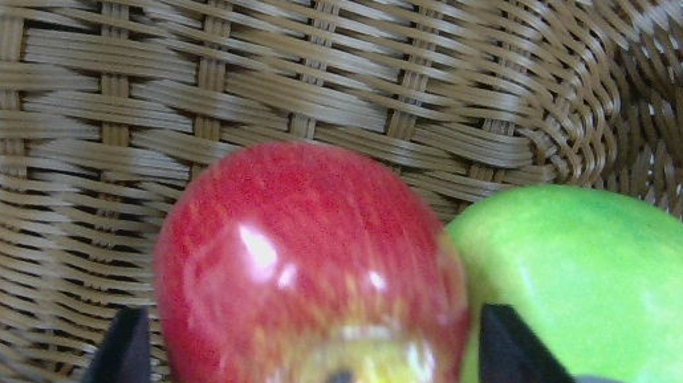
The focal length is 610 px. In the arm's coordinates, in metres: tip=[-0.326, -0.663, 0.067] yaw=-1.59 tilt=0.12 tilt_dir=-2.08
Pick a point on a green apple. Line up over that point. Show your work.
Green apple: pixel (589, 264)
Where the gripper would land: (286, 253)
Error right in the image ≈ 0.068 m
Error up in the image ≈ 0.019 m
Image right, in the arm's axes = (cos(yaw), sin(yaw)) = (cos(-1.59), sin(-1.59)) = (-0.019, -1.000)
Image up, in the arm's axes = (-sin(yaw), cos(yaw)) = (1.000, -0.019)
Move = error right × image right + error up × image up = 0.068 × (-0.019, -1.000) + 0.019 × (1.000, -0.019) = (0.018, -0.068) m
Goal = tip + move = (-0.326, -0.663) + (0.018, -0.068) = (-0.308, -0.731) m
Distance to move = √(0.018² + (-0.068)²) = 0.070 m
Lined up to begin with (within 0.02 m)? 0.070 ≥ 0.02, so no
